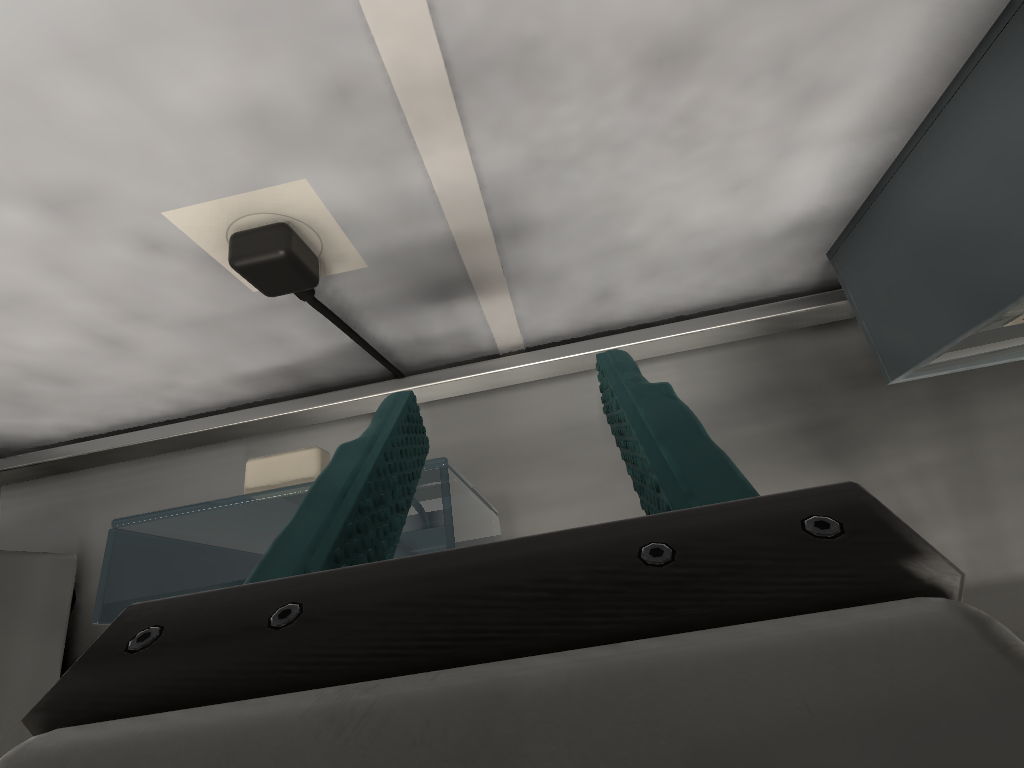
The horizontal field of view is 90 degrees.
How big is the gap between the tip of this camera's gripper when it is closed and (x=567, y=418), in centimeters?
29.2

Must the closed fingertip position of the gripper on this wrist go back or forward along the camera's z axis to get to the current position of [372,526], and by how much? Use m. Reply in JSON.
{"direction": "back", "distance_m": 0.061}

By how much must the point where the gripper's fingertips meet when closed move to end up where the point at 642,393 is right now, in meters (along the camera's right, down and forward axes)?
(0.036, -0.004, -0.048)

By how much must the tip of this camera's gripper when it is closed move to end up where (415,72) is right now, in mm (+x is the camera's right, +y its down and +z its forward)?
(-39, -135, 26)

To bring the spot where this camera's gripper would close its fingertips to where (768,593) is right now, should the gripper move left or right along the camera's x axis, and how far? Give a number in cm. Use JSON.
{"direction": "right", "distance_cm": 2.9}

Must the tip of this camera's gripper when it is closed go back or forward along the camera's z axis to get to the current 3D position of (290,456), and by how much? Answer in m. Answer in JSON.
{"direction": "forward", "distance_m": 0.070}

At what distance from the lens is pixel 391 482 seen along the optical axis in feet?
0.46

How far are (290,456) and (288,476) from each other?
1.0cm

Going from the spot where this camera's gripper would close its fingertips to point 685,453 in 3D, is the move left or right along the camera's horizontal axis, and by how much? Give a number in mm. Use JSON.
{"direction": "right", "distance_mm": 37}

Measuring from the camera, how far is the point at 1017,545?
1.270 ft

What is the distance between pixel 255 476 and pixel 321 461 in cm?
3.3

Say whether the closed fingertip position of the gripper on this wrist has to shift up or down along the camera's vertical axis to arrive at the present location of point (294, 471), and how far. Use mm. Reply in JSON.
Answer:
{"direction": "down", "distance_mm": 36}

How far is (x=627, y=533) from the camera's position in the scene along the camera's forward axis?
0.232ft

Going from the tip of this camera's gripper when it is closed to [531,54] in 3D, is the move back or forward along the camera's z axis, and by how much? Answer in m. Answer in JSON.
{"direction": "forward", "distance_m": 0.029}

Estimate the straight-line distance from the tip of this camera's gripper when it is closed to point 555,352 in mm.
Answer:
273

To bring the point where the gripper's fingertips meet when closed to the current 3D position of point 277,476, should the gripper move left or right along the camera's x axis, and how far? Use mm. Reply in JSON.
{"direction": "left", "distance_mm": 114}

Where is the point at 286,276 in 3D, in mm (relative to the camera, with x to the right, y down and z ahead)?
(-126, -60, 286)

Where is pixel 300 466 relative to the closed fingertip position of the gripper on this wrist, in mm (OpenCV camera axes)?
(-103, 34, 66)

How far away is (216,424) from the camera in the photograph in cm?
47.6
